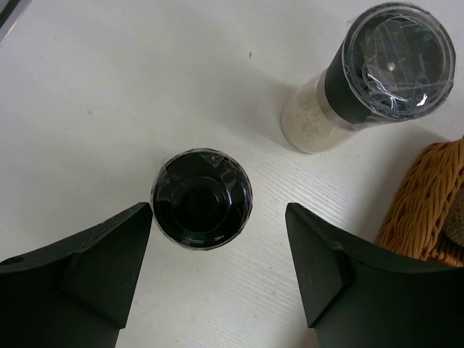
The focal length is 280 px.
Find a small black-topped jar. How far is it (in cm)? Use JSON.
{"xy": [201, 196], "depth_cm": 12.4}
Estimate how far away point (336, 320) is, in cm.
8.3
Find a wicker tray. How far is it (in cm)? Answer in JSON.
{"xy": [409, 233], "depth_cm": 22.4}
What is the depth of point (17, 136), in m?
0.256
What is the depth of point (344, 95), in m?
0.154
